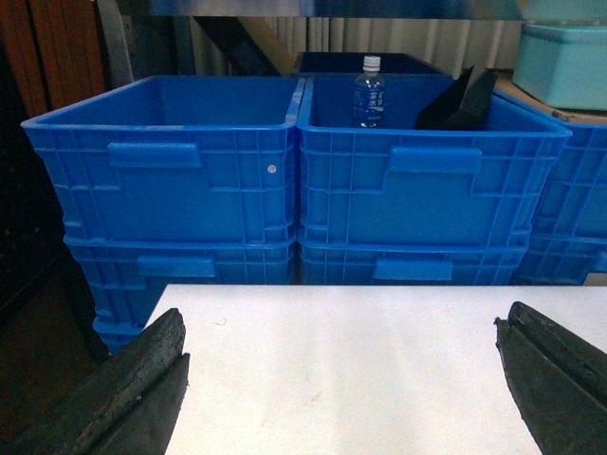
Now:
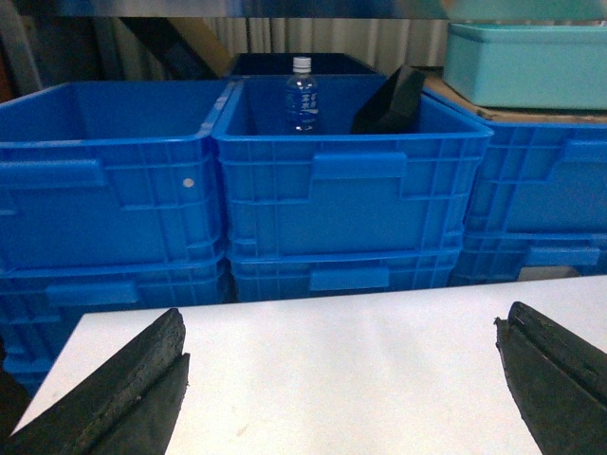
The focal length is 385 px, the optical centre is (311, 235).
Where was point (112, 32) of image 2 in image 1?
[188, 31]
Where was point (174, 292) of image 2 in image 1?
[247, 270]
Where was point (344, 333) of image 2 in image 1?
[408, 320]
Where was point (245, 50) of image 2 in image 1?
[303, 49]
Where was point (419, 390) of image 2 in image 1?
[483, 378]
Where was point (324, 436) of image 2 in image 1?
[392, 410]
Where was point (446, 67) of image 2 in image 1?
[517, 69]
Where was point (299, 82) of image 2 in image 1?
[367, 81]
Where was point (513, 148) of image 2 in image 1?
[590, 150]
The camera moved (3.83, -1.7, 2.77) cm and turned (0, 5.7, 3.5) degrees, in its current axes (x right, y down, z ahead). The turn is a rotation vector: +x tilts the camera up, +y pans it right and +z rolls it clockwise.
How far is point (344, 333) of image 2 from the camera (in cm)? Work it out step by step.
Same point in image 1: (408, 320)
Lens distortion: small
Corrected for the turn = (408, 320) rotated by (0, -5.7, -3.5) degrees = (373, 313)
Disparity in x = 373 − 344 = 29 px
Pixels from centre = 373 − 311 = 62 px
Depth = (focal length × move right − pixels from centre × move ahead) / disparity = (385 × 3.83 − 62 × 2.77) / 29 = (1474.55 − 171.74) / 29 = 1302.81 / 29 = 44.9 cm
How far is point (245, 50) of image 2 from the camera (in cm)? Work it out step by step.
Same point in image 1: (303, 49)
Lens distortion: small
Corrected for the turn = (303, 49) rotated by (0, -5.7, -3.5) degrees = (253, 49)
Disparity in x = 253 − 245 = 8 px, too small to triangulate
Estimated depth ≈ 176.4 cm
